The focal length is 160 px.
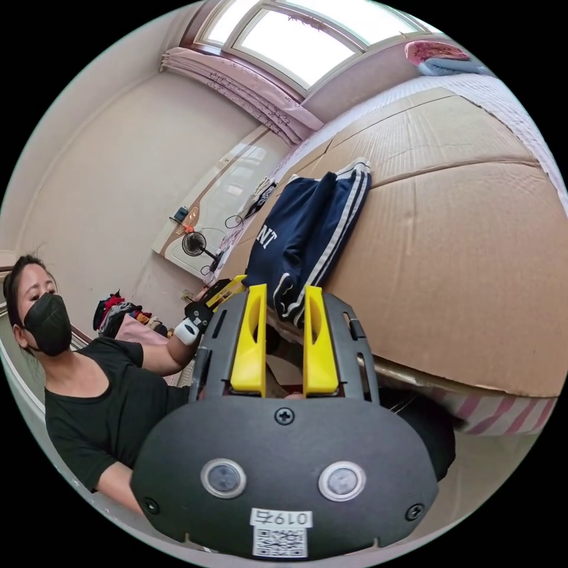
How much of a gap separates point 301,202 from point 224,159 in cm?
555.3

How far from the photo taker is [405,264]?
0.431 metres

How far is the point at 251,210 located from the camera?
348.2 centimetres

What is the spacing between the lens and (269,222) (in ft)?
3.822

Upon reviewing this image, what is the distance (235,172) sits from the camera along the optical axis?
177.12 inches

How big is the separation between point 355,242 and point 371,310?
0.320 m

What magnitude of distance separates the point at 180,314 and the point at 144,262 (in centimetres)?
198.9

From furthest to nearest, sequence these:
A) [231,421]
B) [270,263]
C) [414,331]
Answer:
1. [270,263]
2. [414,331]
3. [231,421]

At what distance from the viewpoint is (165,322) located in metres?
4.519

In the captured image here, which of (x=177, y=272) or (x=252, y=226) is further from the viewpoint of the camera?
(x=177, y=272)

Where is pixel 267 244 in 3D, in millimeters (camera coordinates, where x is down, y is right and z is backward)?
(-326, -108, -1037)

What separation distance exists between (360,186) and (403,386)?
850mm

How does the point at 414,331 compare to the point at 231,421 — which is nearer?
the point at 231,421

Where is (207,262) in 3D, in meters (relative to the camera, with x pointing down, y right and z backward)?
(-0.911, -2.170, -4.351)

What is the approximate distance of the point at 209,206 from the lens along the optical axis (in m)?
4.260

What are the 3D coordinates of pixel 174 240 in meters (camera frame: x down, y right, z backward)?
(-1.541, -3.134, -3.984)

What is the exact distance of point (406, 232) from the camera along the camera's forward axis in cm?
46.1

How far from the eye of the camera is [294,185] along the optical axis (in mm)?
1136

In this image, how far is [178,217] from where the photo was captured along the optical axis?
12.856 feet

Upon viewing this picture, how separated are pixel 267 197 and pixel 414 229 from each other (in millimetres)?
3420

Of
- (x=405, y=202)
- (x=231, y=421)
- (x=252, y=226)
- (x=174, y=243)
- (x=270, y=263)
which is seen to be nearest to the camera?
(x=231, y=421)

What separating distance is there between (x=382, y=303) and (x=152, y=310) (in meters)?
5.854

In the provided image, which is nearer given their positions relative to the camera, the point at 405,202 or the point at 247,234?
the point at 405,202
